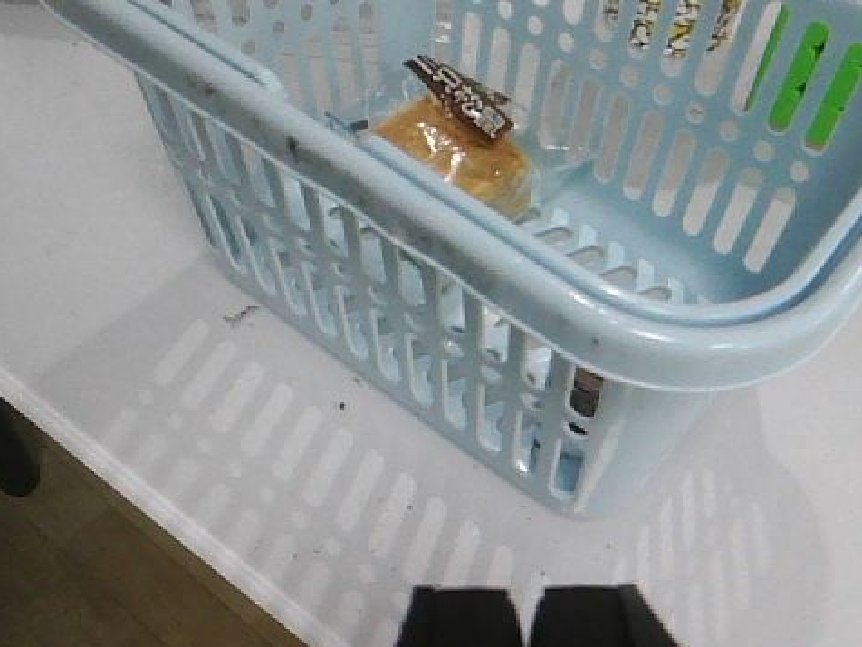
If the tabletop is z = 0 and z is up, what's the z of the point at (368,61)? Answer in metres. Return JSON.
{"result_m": 0.053}
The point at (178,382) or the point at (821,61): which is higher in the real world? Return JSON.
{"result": "point at (821,61)"}
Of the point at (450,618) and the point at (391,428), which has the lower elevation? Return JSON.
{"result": "point at (391,428)"}
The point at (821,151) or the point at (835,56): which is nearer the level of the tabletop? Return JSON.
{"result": "point at (821,151)"}
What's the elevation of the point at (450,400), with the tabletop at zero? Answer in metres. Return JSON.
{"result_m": 0.042}
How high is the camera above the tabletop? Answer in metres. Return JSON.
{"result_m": 0.367}
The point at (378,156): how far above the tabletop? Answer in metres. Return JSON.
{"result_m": 0.185}
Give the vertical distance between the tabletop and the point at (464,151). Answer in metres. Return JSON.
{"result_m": 0.056}
